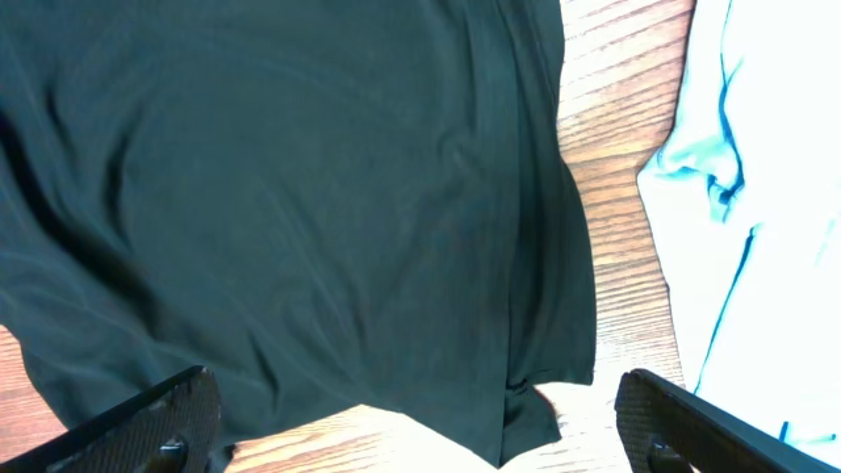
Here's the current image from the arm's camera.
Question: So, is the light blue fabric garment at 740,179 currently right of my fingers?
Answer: yes

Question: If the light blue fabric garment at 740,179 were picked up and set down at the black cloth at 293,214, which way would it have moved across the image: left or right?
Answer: left

